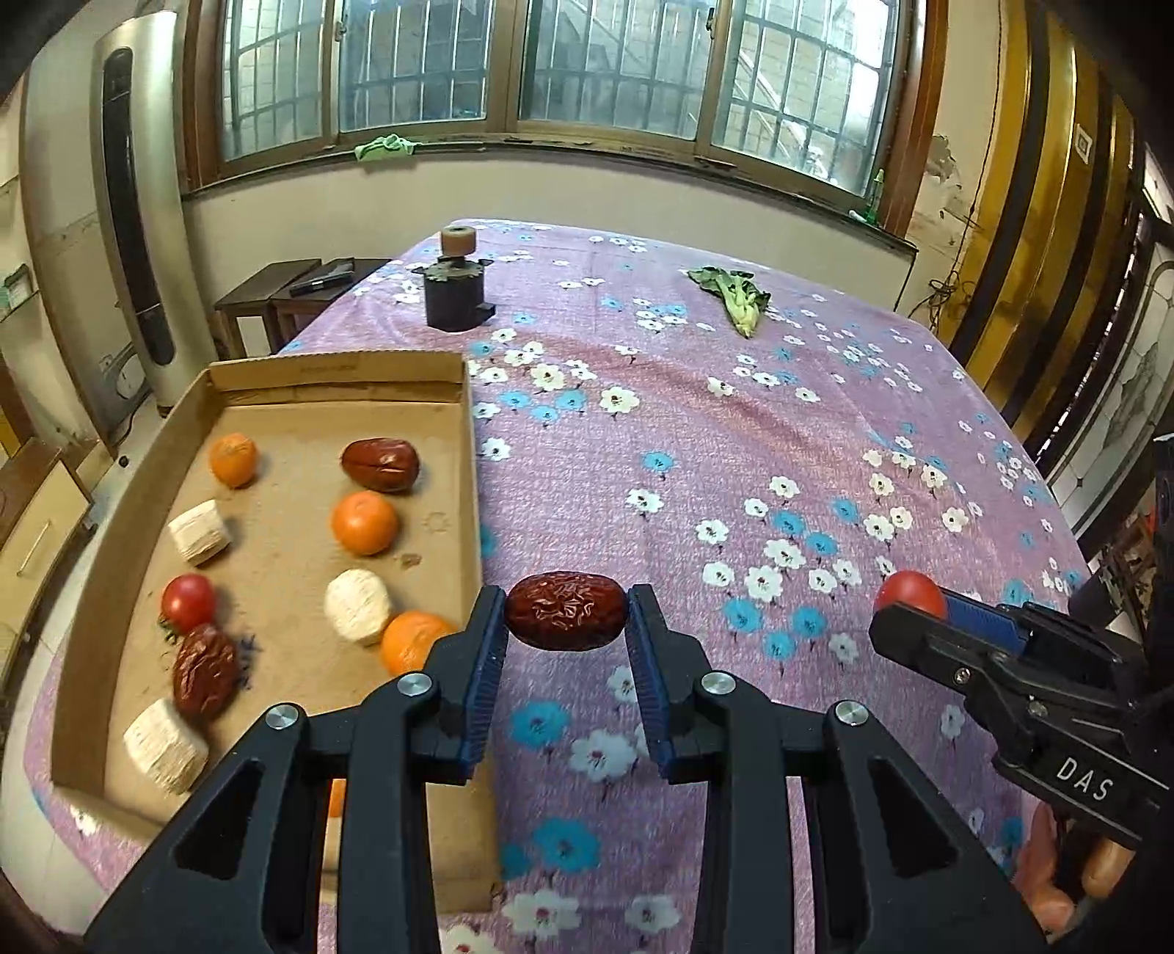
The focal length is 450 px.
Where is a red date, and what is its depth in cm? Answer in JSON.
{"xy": [560, 610], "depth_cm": 11.0}
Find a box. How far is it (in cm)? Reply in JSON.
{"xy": [303, 405], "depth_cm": 28.6}
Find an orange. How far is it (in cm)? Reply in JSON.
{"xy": [409, 637], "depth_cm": 16.2}
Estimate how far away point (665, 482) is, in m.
0.278
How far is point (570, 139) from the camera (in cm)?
108.4
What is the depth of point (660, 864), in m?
0.126
